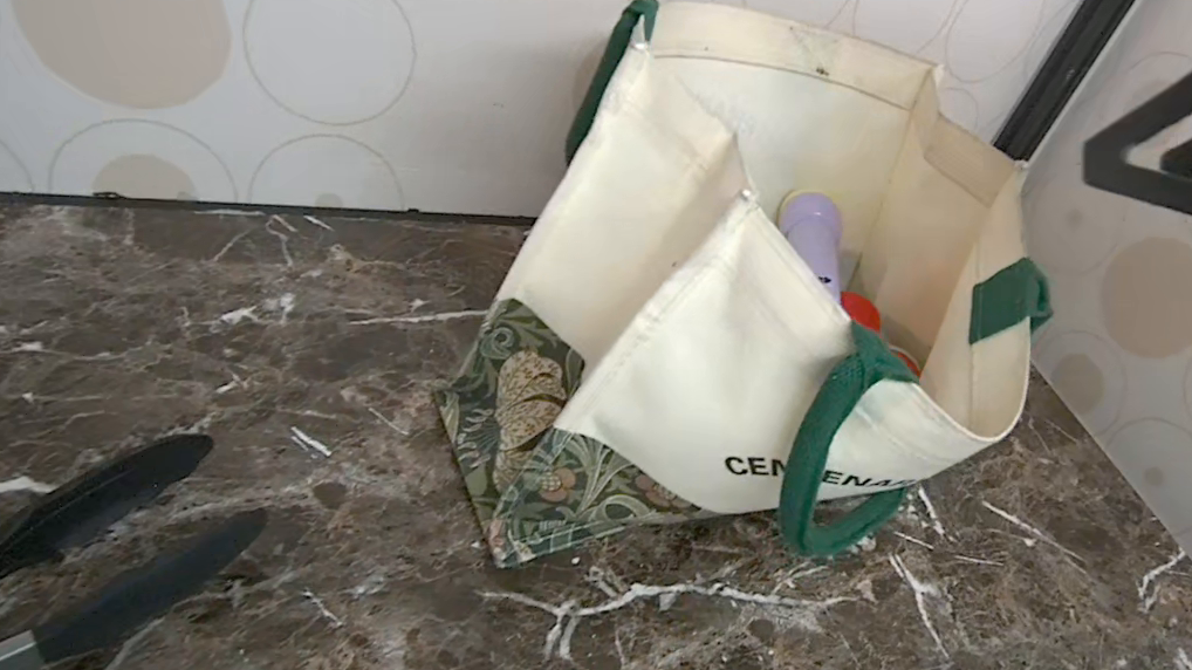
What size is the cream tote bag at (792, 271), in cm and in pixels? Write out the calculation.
Real size ≈ 31.1 cm
Edge pixels: (671, 520), (899, 54)
Size in pixels = √((899 − 671)² + (520 − 54)²) = 519 px
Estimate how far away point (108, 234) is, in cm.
47.6
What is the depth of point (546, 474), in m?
0.407
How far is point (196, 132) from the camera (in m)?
0.523
